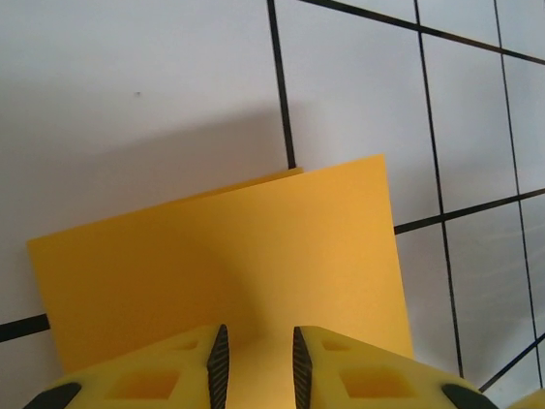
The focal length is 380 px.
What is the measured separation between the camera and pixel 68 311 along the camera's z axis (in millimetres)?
88

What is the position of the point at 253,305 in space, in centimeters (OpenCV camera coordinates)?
(-0.5, 2.7, 10.3)

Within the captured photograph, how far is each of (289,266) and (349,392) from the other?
0.04 m

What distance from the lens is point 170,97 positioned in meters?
0.11

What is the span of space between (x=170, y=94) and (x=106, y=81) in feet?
0.06

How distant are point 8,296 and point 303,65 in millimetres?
123

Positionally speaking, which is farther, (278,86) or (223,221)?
(278,86)

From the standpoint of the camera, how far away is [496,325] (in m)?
0.23

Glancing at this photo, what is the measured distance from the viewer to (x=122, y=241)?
3.59 inches

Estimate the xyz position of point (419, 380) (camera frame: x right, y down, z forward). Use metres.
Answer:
(0.025, 0.030, 0.066)

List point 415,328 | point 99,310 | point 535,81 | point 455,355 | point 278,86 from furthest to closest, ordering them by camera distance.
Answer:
1. point 535,81
2. point 455,355
3. point 415,328
4. point 278,86
5. point 99,310

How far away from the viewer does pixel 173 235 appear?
0.311ft

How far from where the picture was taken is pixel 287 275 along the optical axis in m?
0.10

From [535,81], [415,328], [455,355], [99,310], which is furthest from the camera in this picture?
[535,81]

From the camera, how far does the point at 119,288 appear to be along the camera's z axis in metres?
0.09

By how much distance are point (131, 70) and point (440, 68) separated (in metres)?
0.17

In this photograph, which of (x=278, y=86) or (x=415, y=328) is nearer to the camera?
(x=278, y=86)

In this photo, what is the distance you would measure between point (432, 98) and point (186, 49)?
0.464 ft

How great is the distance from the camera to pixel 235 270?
100 millimetres

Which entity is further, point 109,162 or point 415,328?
point 415,328

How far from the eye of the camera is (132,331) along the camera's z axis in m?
0.09

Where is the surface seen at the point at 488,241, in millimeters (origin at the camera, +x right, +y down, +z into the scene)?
(129, 22, 234)

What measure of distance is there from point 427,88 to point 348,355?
0.555ft
